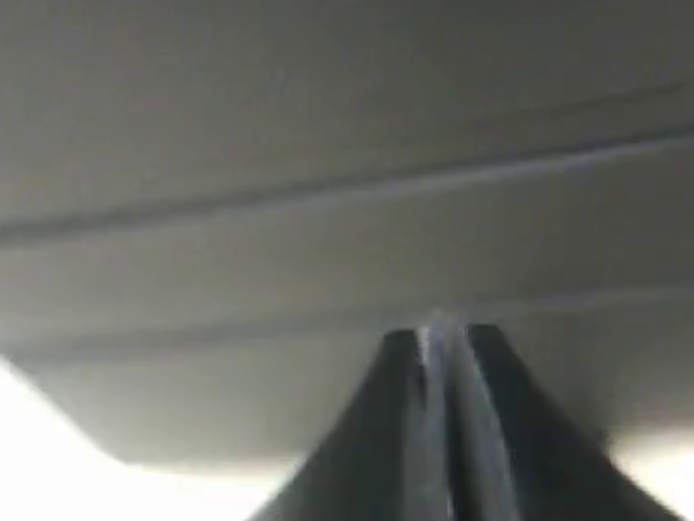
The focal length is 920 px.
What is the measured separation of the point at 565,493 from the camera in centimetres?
7.5

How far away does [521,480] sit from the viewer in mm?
78

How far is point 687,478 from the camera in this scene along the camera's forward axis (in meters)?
0.223

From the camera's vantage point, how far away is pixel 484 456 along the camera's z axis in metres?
0.083

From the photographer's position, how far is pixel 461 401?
0.096 m

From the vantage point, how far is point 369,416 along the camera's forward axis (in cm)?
9.2

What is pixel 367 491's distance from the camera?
7.7 centimetres
